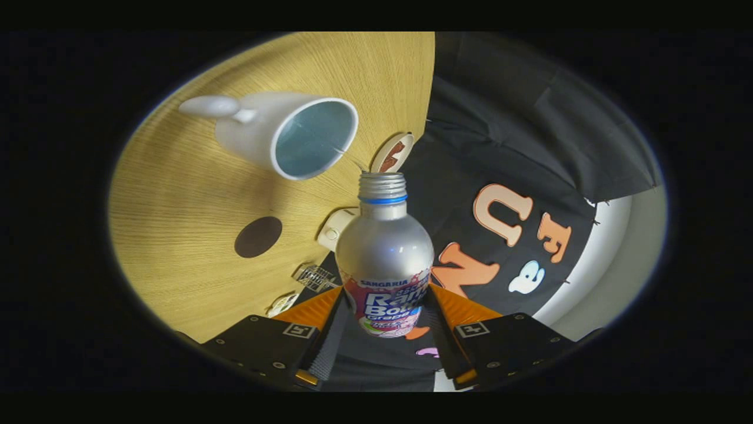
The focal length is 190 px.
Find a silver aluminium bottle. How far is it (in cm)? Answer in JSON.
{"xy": [385, 253], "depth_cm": 10.1}
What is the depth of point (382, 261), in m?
0.10
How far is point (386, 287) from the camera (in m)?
0.11
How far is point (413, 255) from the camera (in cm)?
10.5
